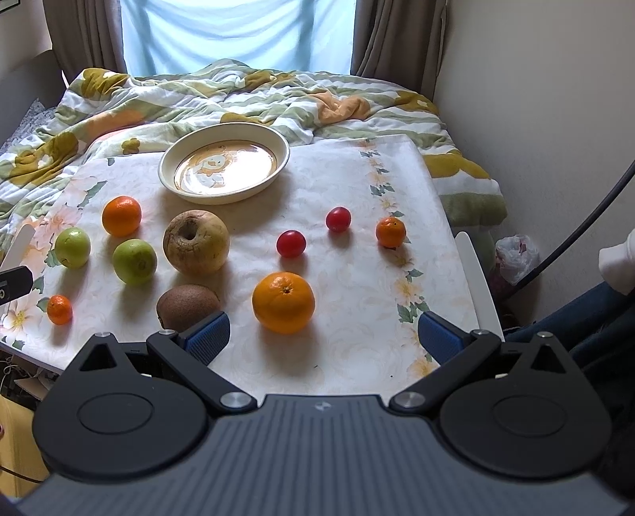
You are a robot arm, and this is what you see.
Operator: Tell me the distance from the viewpoint to point (365, 423). Reply in plain English.
Robot: It's roughly 0.050 m from the lens.
Operator: From the camera, how far is point (70, 257)? Reply in plain English.
Robot: Maybe 0.265 m.
Operator: Depth check: which is nearer the camera, point (476, 275) or point (386, 68)? Reply in plain English.
Robot: Going with point (476, 275).
Operator: Report the depth value at point (406, 350). Reply in plain English.
Robot: That's 0.266 m.
Operator: Estimate the distance between the camera and point (179, 23). Reply in plain English.
Robot: Approximately 1.114 m.
Operator: How far away from the viewer does point (449, 53) sit? Reply in plain English.
Robot: That's 1.050 m.
